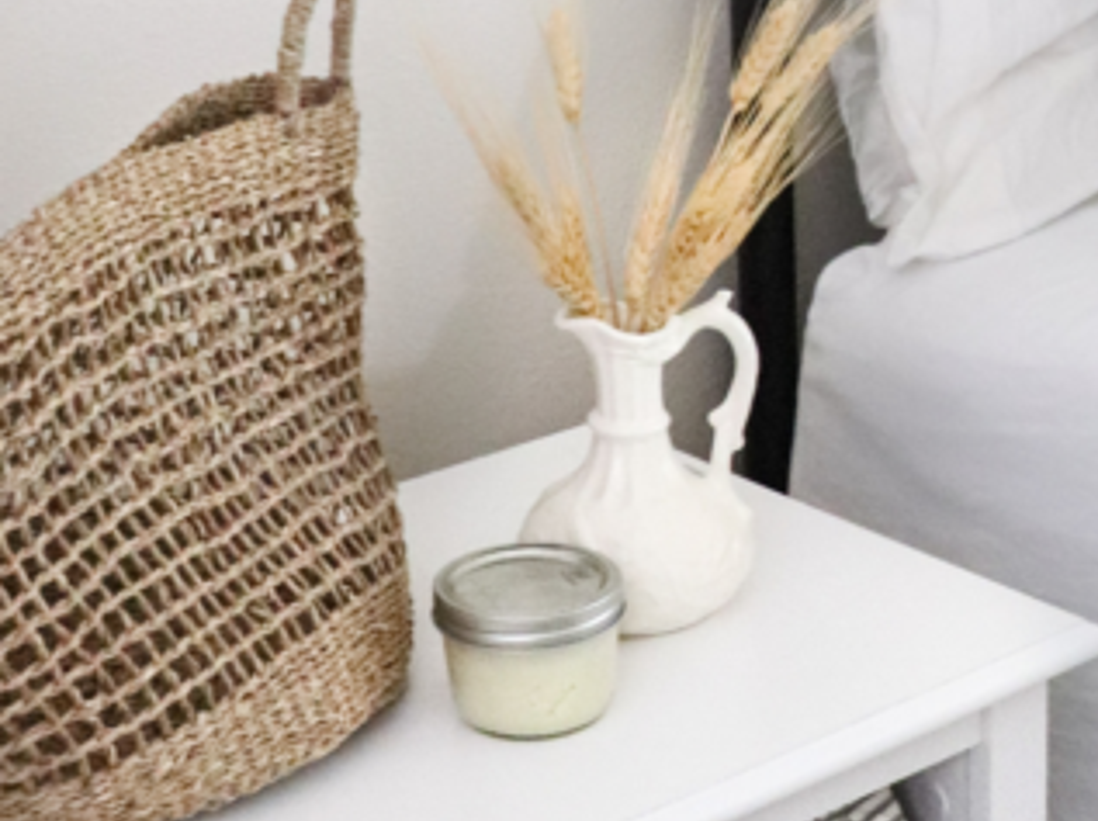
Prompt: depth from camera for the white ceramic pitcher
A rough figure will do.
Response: 2.4 m

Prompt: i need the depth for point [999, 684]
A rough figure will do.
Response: 2.3 m

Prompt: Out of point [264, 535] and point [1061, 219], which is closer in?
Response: point [264, 535]

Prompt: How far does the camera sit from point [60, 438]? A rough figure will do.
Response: 2.1 m

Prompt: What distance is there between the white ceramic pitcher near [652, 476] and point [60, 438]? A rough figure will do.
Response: 0.4 m

